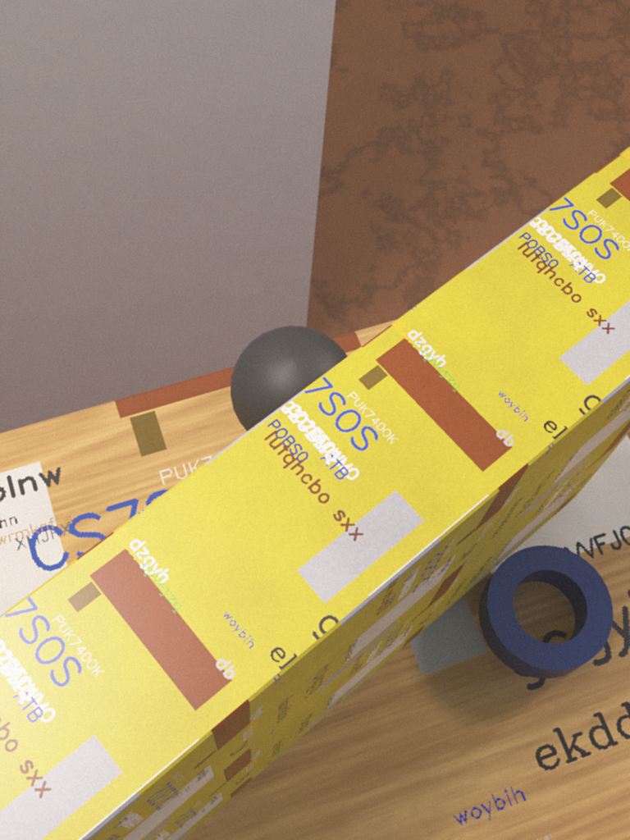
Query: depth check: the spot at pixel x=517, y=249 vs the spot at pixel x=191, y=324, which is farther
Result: the spot at pixel x=191, y=324
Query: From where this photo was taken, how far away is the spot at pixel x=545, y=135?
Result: 1.45 meters
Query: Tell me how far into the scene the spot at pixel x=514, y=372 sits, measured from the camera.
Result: 0.28 meters
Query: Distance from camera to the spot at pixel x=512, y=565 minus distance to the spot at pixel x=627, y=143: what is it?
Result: -1.00 meters
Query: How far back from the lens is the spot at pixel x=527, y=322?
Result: 0.29 meters
